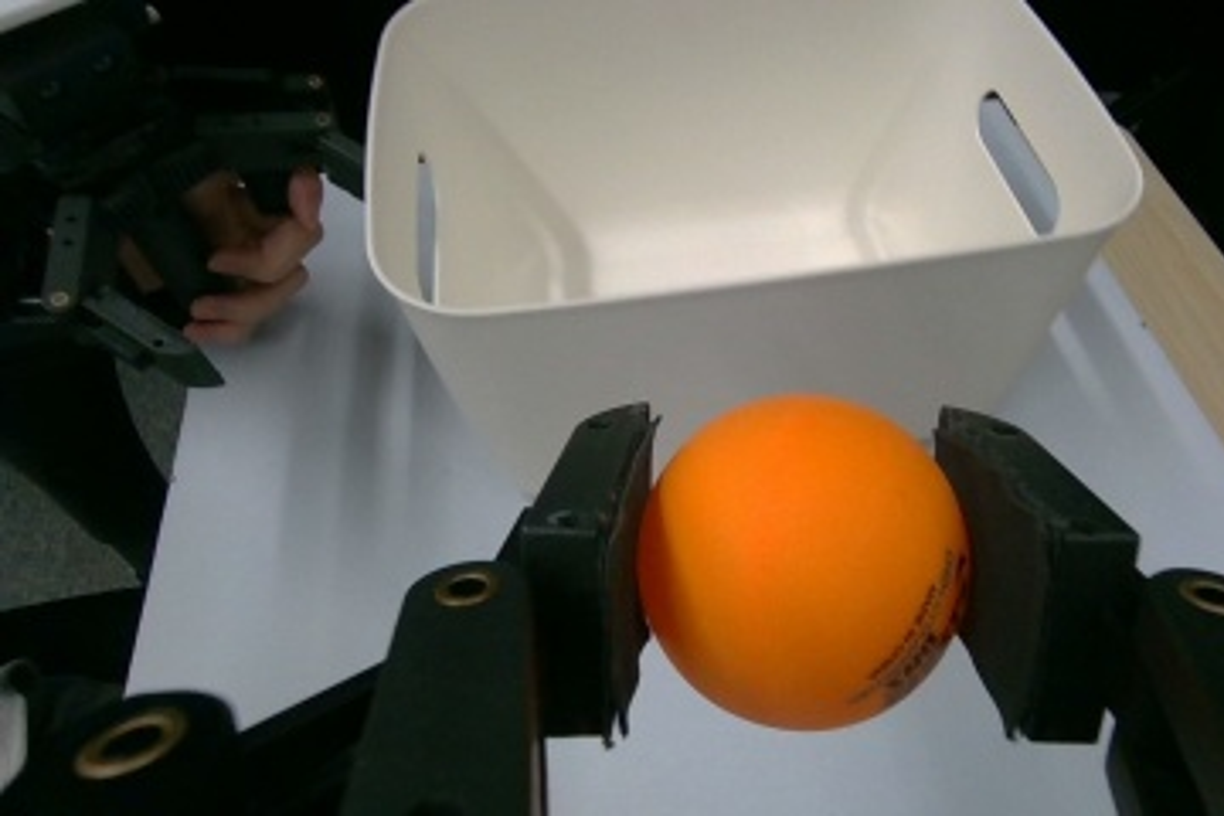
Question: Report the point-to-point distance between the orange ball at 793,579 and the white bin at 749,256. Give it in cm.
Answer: Roughly 36.9 centimetres.

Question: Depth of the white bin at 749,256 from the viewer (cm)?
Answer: Roughly 43.0 centimetres.

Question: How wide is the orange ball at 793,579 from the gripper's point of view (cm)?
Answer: Roughly 3.8 centimetres.

